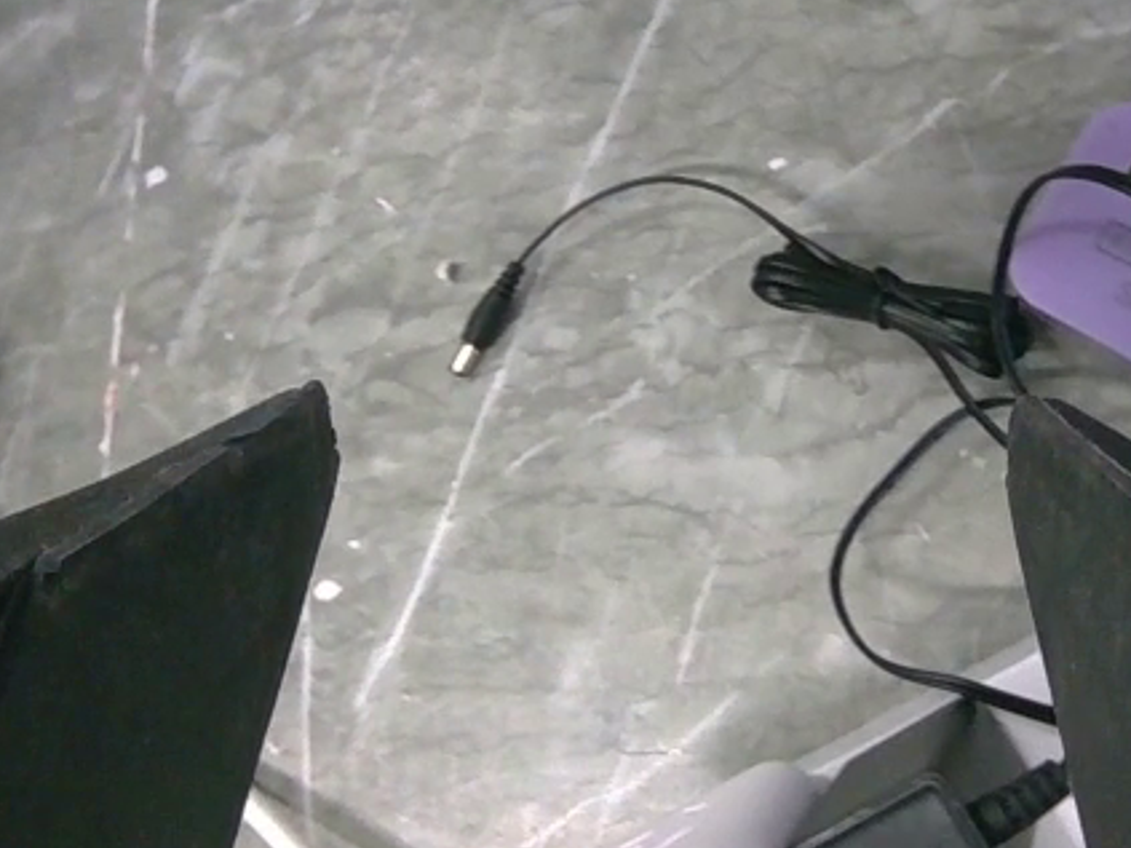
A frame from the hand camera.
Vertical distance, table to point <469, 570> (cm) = 0
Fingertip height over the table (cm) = 14
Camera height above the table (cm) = 28
